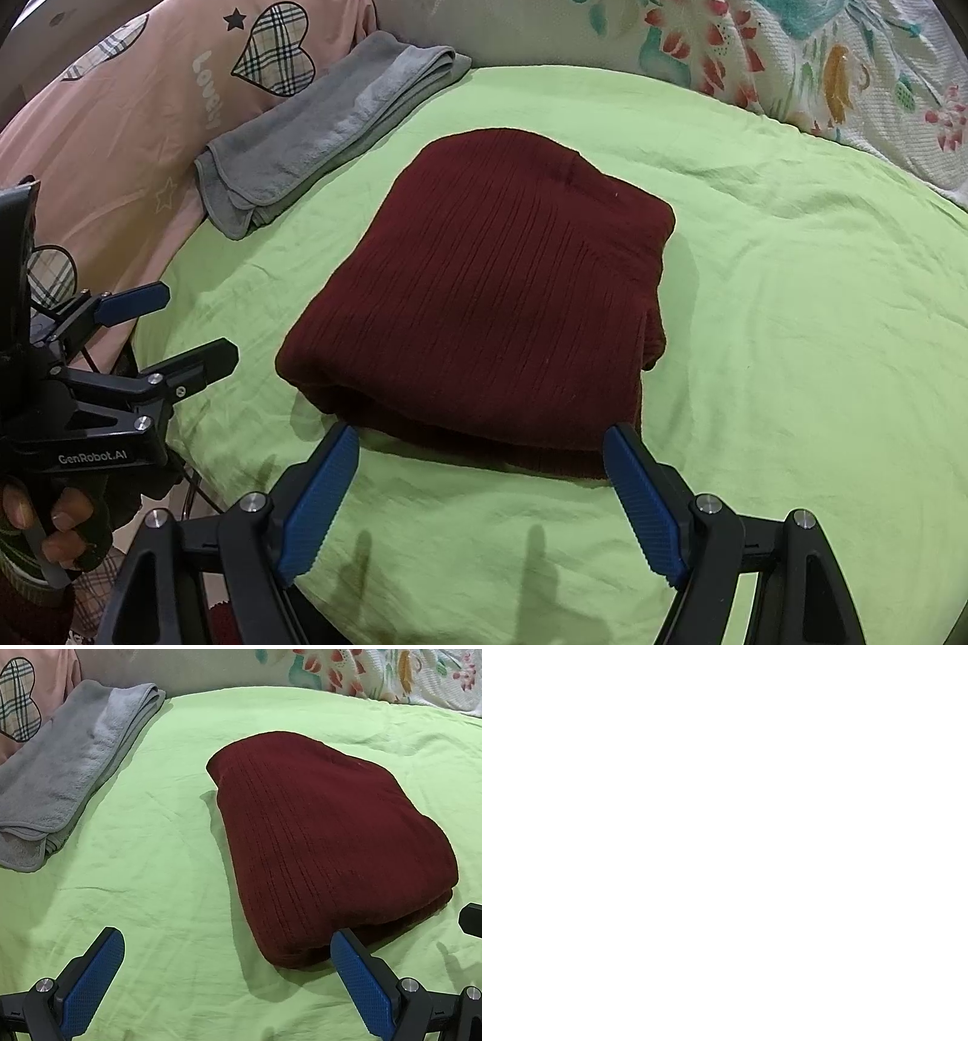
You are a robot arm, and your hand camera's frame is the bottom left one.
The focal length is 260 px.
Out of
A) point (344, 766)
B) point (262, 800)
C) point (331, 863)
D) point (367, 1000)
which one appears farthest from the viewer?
point (344, 766)

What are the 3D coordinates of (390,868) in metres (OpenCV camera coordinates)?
(0.124, 0.018, 0.191)

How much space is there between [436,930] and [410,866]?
8.5cm

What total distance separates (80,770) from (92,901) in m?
0.24

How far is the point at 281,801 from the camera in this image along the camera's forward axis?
0.23 meters

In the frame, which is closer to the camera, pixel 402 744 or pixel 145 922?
pixel 145 922

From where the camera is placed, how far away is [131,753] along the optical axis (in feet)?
1.50

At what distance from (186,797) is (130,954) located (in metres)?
0.23

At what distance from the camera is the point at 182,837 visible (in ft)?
1.02

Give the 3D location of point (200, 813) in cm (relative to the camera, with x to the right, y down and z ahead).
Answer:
(-5.3, -4.0, 33.6)

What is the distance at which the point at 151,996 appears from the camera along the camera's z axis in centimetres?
19.1

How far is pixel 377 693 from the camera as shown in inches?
20.46

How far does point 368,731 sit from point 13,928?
67.4 cm

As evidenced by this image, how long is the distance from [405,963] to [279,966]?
121 mm

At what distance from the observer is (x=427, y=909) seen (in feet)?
0.71

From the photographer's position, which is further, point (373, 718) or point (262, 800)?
point (373, 718)

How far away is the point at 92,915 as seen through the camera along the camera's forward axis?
24.5cm

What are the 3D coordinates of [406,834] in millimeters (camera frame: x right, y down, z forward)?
(162, -12, 219)

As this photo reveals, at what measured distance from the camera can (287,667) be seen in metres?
0.51

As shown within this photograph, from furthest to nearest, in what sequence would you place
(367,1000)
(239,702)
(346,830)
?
(239,702) → (346,830) → (367,1000)

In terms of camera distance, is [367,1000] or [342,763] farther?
[342,763]

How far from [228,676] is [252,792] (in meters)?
0.46

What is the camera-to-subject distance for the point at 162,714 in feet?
1.70
